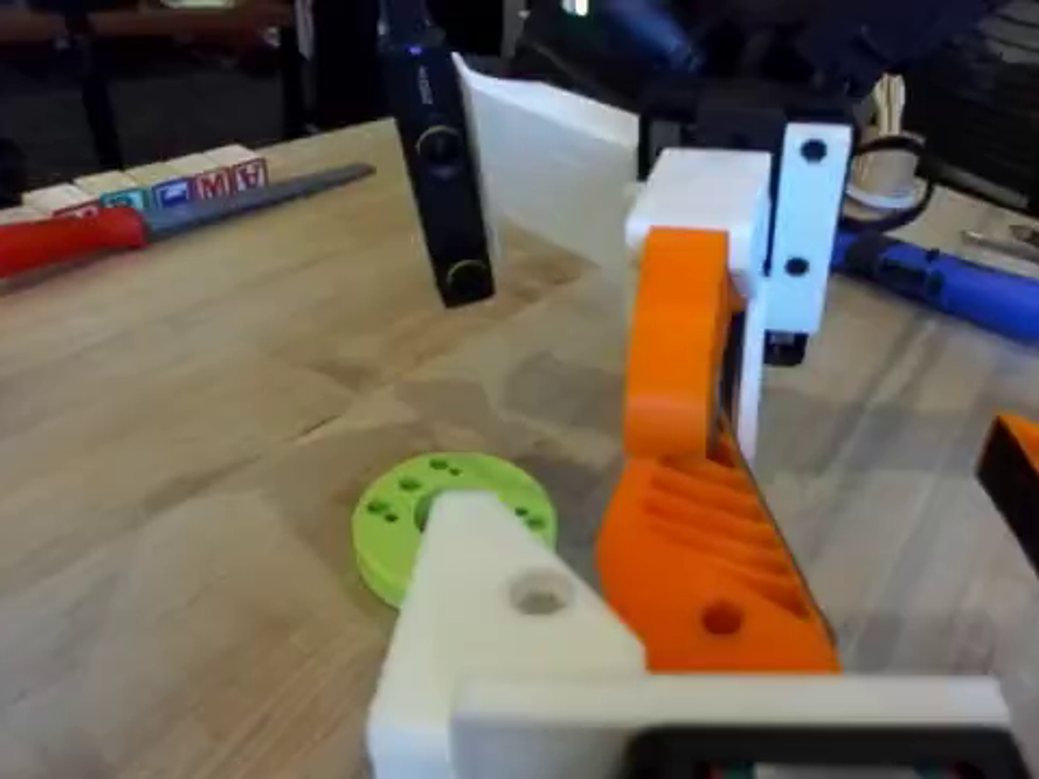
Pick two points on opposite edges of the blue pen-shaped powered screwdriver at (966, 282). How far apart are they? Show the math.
Real size ~ 4.2 cm
Edge pixels: (956, 314), (973, 263)
Size in pixels = sqrt((973 - 956)**2 + (314 - 263)**2) = 54 px
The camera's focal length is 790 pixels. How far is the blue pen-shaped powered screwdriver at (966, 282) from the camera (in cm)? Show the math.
Distance = focal length * real size / size in pixels = 790 * 4.2 / 54 = 61.4 cm
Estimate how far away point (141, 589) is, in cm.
31.7
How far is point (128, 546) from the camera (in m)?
0.333
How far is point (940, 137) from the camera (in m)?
1.770
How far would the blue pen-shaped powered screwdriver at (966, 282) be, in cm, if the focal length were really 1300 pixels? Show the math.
Distance = focal length * real size / size in pixels = 1300 * 4.2 / 54 = 101.1 cm
